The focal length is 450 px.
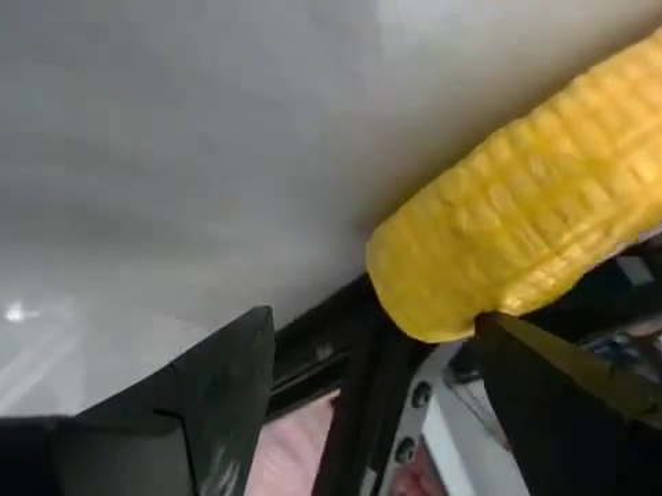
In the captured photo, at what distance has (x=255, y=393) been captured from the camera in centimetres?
9.3

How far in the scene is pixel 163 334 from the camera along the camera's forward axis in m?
0.158

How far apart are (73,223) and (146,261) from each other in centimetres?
2.4

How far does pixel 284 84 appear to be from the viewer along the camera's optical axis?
76 mm

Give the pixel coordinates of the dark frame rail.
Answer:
[357,372]

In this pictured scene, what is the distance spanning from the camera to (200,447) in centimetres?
6.7

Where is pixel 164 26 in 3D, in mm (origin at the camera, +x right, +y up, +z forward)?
(-23, 30, 61)

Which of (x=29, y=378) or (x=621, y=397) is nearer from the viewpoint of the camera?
(x=621, y=397)

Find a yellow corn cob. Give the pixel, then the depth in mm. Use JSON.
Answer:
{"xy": [578, 179], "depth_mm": 103}

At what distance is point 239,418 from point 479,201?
7.5 centimetres

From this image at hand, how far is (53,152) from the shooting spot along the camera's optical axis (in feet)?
0.243

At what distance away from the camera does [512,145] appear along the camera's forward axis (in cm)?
10.8

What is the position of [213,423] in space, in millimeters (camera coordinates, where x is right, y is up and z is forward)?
(-19, -28, 70)

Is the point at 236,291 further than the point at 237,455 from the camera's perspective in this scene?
Yes

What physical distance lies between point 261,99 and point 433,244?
0.203 feet

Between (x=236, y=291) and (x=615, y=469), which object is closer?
(x=615, y=469)

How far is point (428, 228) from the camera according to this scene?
4.69 inches

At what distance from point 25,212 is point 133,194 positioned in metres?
0.020

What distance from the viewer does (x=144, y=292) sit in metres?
0.128
